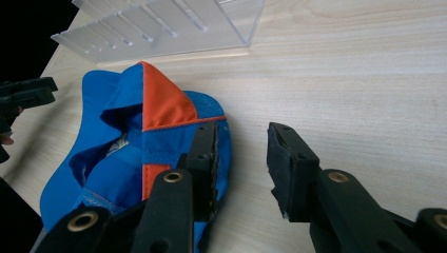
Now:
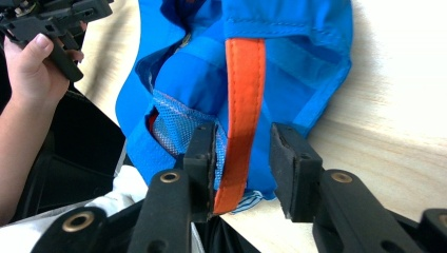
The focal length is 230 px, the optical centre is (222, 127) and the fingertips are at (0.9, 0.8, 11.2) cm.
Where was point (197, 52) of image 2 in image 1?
[126, 158]
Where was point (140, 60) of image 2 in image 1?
[75, 155]
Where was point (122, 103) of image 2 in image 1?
[49, 194]
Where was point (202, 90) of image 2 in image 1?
[128, 190]
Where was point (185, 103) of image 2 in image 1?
[111, 201]
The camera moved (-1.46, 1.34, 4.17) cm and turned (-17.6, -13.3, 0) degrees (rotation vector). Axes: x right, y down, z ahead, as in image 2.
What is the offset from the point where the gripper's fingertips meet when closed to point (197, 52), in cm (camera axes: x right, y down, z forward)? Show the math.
Match in image 1: (126, 158)
Lens distortion: small
With the camera's turn undone = (126, 158) rotated by (17.6, 13.3, 0) degrees = (184, 87)
Parallax in y = 87 − 52 = 35 px
Pixels from centre = 87 − 127 = -40 px
Depth = (focal length × move down − pixels from centre × move ahead) ÷ parallax = (230 × 1.34 − (-40) × 4.17) ÷ 35 = (308.2 − (-166.8)) ÷ 35 = 475 ÷ 35 = 13.6 cm
Right of the camera = (x − centre x) × depth ÷ focal length = (197 − 222) × 13.6 ÷ 230 = -1.5 cm
Down from the camera = (y − centre y) × depth ÷ focal length = (52 − 127) × 13.6 ÷ 230 = -4.4 cm
From the fingertips = (right, down, depth) − fingertips = (-1.5, -4.4, 13.6) − (0.9, 0.8, 11.2) = (-2.4, -5.2, 2.4) cm
Between the fingers? no
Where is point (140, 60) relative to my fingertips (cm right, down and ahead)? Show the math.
Match in image 1: (75, 155)
Lens distortion: small
With the camera's turn undone = (75, 155) rotated by (17.6, 13.3, 0) degrees = (141, 84)
Parallax in y = 84 − 60 = 24 px
Pixels from centre = 84 − 127 = -43 px
Depth = (focal length × move down − pixels from centre × move ahead) ÷ parallax = (230 × 1.34 − (-43) × 4.17) ÷ 24 = (308.2 − (-179.31)) ÷ 24 = 487.51 ÷ 24 = 20.3 cm
Right of the camera = (x − centre x) × depth ÷ focal length = (140 − 222) × 20.3 ÷ 230 = -7.2 cm
Down from the camera = (y − centre y) × depth ÷ focal length = (60 − 127) × 20.3 ÷ 230 = -5.9 cm
From the fingertips = (right, down, depth) − fingertips = (-7.2, -5.9, 20.3) − (0.9, 0.8, 11.2) = (-8.1, -6.7, 9.1) cm
Between the fingers? no
